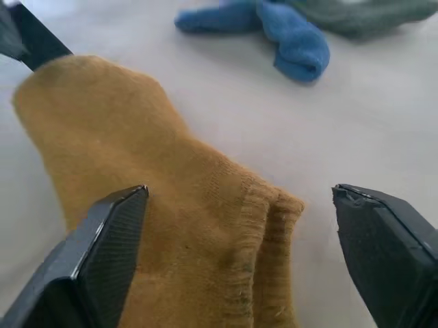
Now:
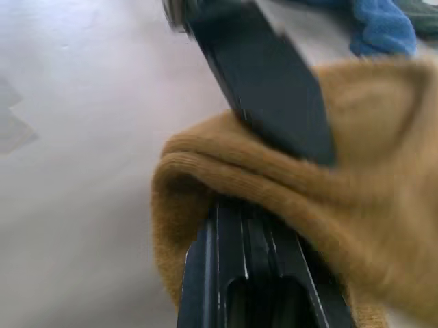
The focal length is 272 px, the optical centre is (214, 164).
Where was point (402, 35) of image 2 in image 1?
[313, 46]
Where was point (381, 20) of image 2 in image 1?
[291, 37]
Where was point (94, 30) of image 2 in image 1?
hidden
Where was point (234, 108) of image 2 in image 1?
moved
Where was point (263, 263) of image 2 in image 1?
out of view
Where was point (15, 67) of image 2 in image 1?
out of view
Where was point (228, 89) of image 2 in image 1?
moved
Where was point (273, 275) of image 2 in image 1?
out of view
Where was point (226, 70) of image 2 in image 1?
moved
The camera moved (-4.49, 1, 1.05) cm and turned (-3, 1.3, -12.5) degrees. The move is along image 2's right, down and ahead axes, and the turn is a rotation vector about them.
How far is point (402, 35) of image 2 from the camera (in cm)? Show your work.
In image 1: (313, 46)
Lens distortion: small
Corrected for the turn = (313, 46) rotated by (3, -1.3, 12.5) degrees = (333, 54)
Disparity in x = 333 - 402 = -69 px
Pixels from centre = 333 - 214 = 119 px
Depth = (focal length * move right - pixels from centre * move ahead) / disparity = (272 * (-4.49) - 119 * 1.05) / (-69) = (-1221.28 - 124.95) / (-69) = -1346.23 / (-69) = 19.5 cm
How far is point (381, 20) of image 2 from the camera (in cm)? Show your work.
In image 1: (291, 37)
Lens distortion: small
Corrected for the turn = (291, 37) rotated by (3, -1.3, 12.5) degrees = (314, 40)
Disparity in x = 314 - 381 = -67 px
Pixels from centre = 314 - 214 = 100 px
Depth = (focal length * move right - pixels from centre * move ahead) / disparity = (272 * (-4.49) - 100 * 1.05) / (-67) = (-1221.28 - 105) / (-67) = -1326.28 / (-67) = 19.8 cm
